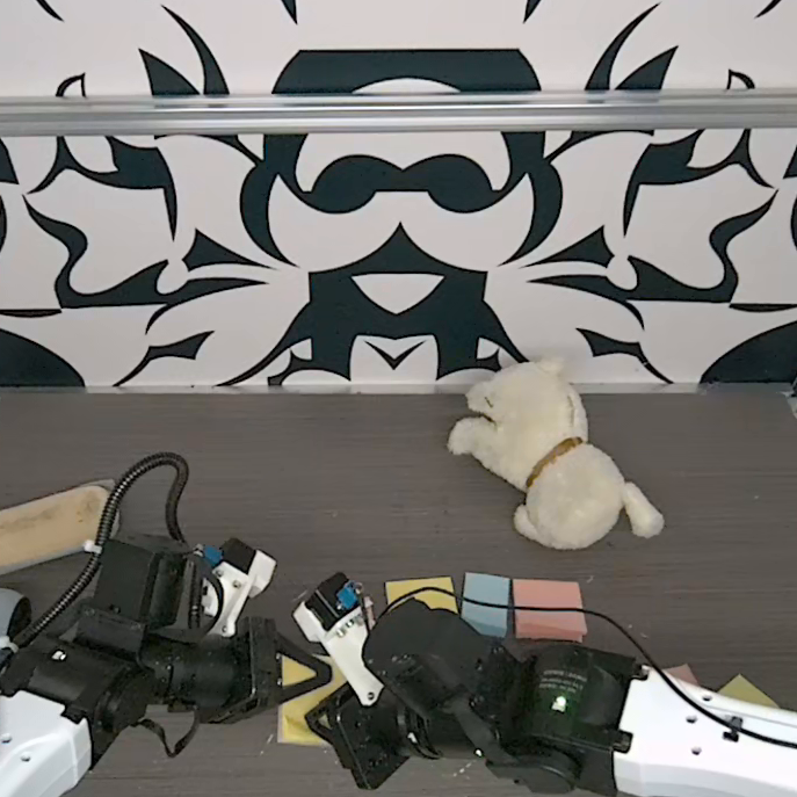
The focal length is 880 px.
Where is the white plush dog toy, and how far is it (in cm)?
(528, 425), 105.4 cm
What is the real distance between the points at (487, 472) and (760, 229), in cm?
44.4
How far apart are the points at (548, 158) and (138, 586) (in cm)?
69.2
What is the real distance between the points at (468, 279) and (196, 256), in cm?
34.5
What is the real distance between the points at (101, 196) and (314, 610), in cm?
63.8
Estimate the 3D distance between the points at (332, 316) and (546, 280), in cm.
28.1
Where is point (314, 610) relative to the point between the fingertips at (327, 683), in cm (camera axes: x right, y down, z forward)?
-0.6, -8.0, -11.1
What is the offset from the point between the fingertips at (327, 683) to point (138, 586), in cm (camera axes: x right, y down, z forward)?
-12.9, -10.1, -13.9
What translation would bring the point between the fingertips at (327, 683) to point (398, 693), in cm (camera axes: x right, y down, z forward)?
5.2, -4.3, -21.1
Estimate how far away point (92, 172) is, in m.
1.02
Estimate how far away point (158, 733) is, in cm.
64.6
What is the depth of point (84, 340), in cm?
119.2
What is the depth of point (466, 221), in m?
1.07
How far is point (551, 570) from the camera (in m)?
1.03
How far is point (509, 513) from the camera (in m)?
1.07
